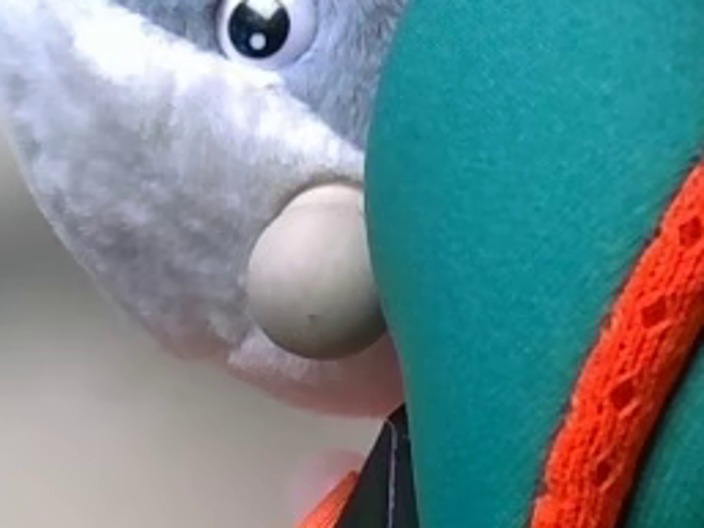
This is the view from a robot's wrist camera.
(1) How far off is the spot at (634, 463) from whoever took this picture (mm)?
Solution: 63mm
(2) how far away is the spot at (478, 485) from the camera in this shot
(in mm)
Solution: 68mm
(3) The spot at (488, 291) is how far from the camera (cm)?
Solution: 6.7cm
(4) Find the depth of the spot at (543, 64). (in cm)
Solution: 6.5cm
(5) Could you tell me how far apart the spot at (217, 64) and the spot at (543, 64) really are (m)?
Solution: 0.048m
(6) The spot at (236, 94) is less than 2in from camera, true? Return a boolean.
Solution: false
